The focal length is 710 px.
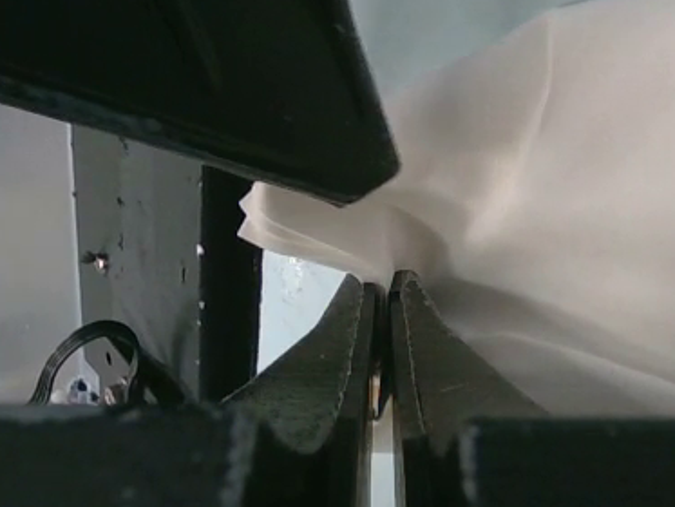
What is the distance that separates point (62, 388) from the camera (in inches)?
15.98

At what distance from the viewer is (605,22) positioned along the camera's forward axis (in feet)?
0.356

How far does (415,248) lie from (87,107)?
74 mm

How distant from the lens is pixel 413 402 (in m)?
0.082

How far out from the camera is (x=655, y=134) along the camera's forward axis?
104 mm

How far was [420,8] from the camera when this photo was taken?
0.142 m

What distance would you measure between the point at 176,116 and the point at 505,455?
75mm

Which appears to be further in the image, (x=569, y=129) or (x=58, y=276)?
(x=58, y=276)

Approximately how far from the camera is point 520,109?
124 millimetres

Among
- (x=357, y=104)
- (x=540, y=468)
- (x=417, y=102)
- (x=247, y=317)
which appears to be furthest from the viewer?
(x=247, y=317)

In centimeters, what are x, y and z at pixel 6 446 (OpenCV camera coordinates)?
(-1.6, 0.9, 3.6)

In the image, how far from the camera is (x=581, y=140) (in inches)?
4.50

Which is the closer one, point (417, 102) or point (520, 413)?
point (520, 413)

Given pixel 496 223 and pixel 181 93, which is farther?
pixel 496 223

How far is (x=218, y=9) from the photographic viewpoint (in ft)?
0.310

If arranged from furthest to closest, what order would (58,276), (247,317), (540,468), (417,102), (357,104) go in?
1. (58,276)
2. (247,317)
3. (417,102)
4. (357,104)
5. (540,468)

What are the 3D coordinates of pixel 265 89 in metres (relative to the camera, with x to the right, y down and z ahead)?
(-0.010, -0.024, 0.103)

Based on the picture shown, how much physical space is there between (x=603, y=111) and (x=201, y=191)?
15.4cm

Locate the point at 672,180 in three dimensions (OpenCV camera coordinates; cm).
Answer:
(5.0, -1.1, 10.2)

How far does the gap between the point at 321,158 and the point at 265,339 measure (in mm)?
121

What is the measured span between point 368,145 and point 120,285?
8.45 inches

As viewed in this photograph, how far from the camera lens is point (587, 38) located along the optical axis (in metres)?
0.111

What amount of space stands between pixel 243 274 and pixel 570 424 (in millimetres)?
223
